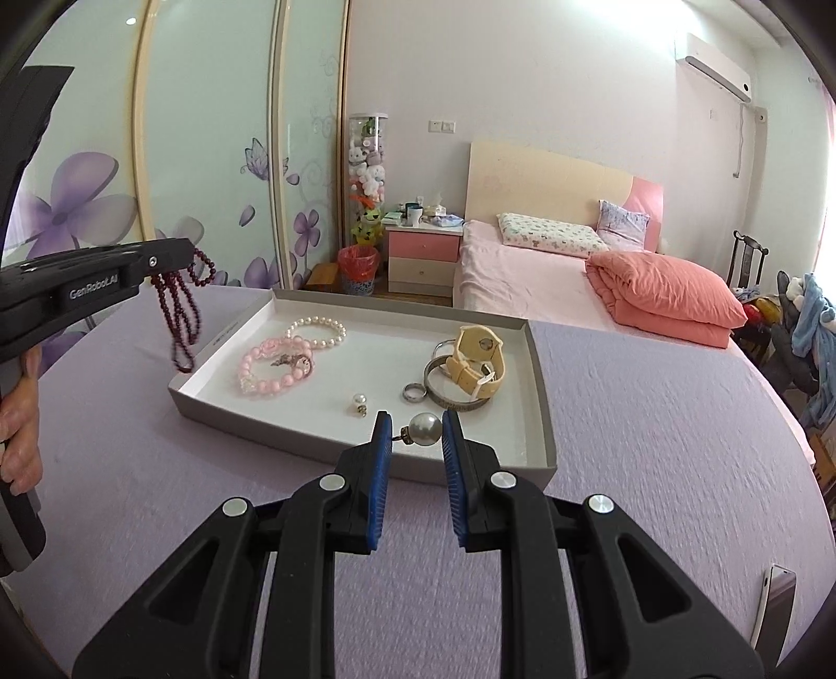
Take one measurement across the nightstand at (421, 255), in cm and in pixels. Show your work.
True size ≈ 45.7 cm
Opposite edges: (418, 294), (425, 223)
Size in the image = √((425 - 418)² + (294 - 223)²) = 71 px
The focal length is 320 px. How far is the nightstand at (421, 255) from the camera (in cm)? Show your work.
Distance from the camera = focal length × true size / size in the image = 320 × 45.7 / 71 = 206.0 cm
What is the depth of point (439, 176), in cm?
198.9
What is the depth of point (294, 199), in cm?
150.3
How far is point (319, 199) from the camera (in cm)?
179.6
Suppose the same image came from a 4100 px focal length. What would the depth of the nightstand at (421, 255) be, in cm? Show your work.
Distance from the camera = focal length × true size / size in the image = 4100 × 45.7 / 71 = 2639.0 cm
